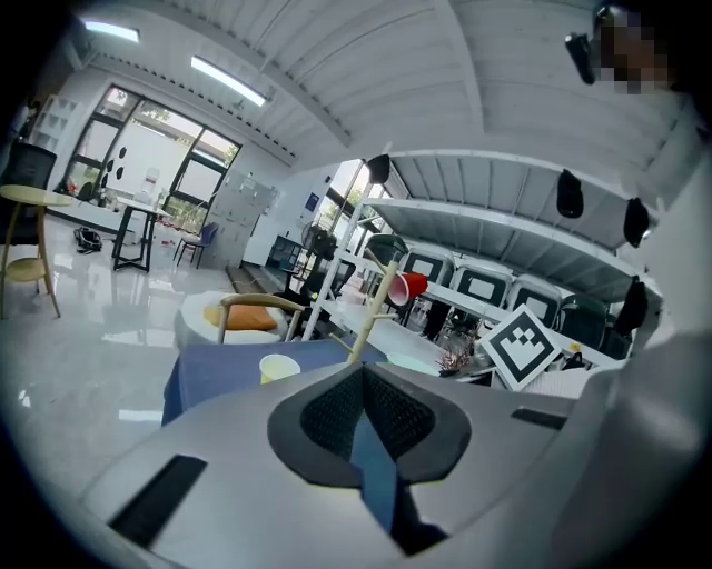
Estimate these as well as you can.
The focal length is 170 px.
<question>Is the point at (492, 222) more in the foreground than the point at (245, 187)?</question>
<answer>Yes</answer>
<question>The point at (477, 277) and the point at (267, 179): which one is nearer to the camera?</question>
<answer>The point at (477, 277)</answer>
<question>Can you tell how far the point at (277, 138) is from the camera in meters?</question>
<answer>About 2.61 m</answer>
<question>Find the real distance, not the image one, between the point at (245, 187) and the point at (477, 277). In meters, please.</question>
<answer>About 3.72 m</answer>
